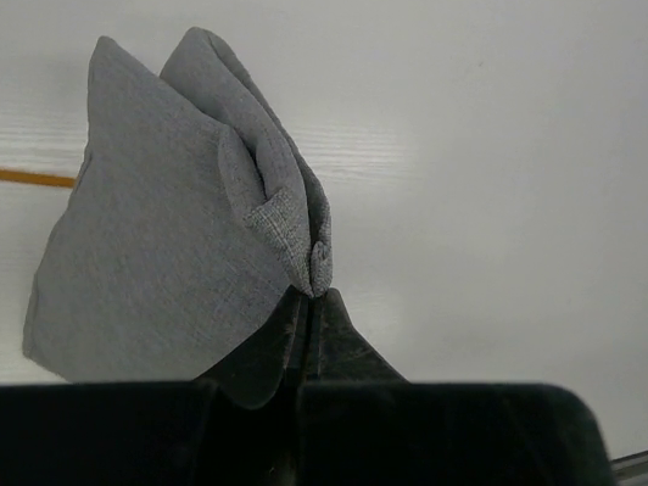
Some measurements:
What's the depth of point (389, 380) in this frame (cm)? ~7.7 cm
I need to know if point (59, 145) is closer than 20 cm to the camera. nope
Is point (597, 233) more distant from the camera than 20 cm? yep
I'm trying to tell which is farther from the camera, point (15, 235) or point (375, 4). point (375, 4)
